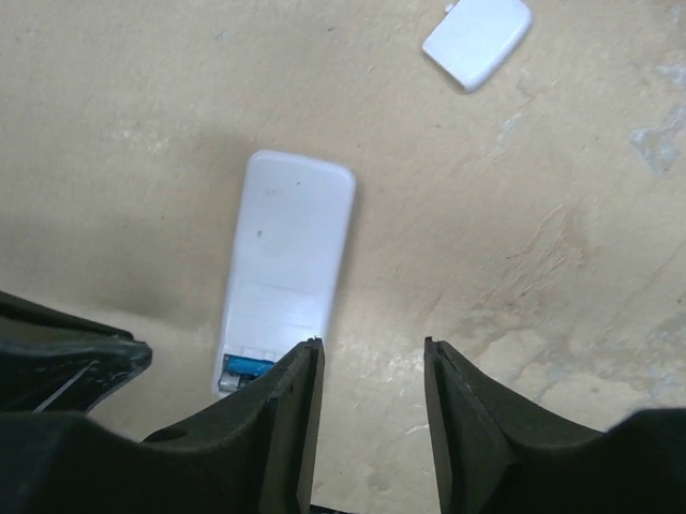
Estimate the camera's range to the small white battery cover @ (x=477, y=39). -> Depth: 22.7 cm.
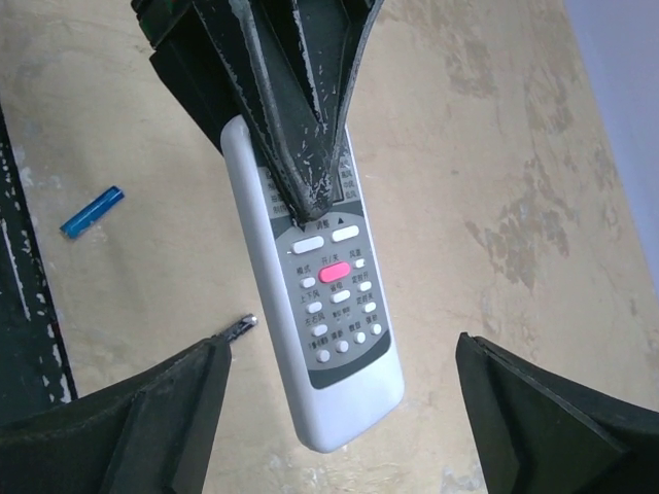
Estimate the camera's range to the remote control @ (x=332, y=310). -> Depth: 17.2 cm.
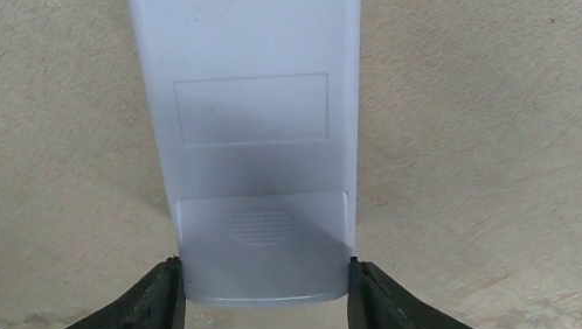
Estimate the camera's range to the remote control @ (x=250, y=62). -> Depth: 11.9 cm.
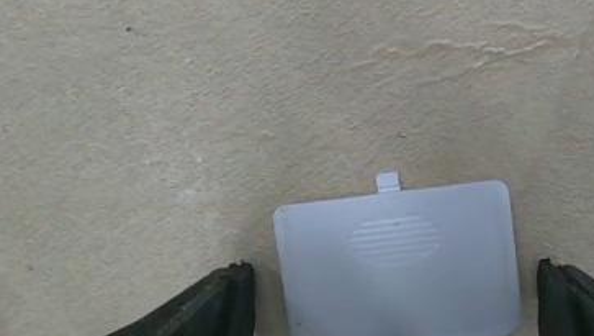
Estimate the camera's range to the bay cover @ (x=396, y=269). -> Depth: 14.4 cm.
